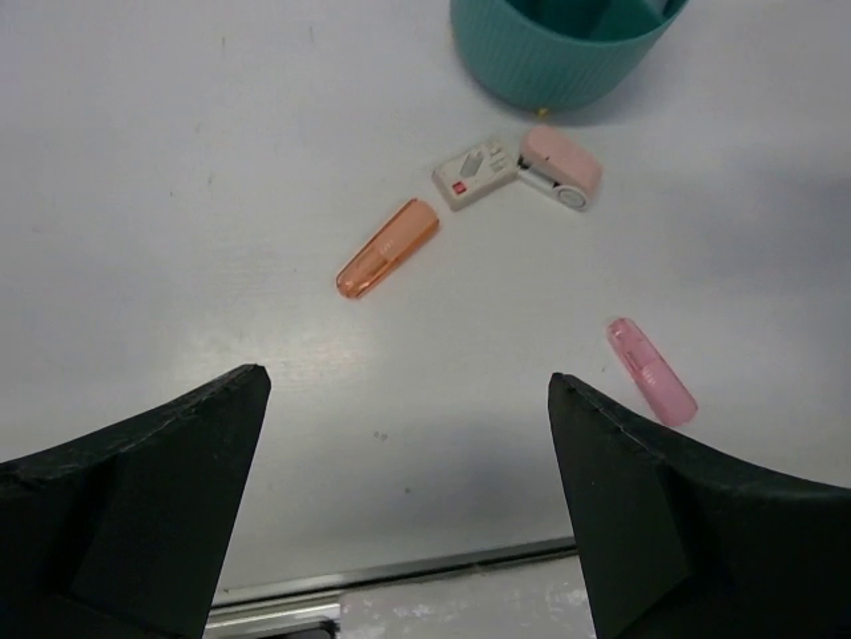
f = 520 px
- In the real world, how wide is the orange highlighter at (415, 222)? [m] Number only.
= 0.026
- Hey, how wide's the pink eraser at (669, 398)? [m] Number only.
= 0.026
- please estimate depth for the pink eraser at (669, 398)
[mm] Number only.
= 364
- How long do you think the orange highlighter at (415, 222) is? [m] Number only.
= 0.086
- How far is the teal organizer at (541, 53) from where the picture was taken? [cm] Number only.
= 31.7
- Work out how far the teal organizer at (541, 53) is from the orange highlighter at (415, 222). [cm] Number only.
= 13.0
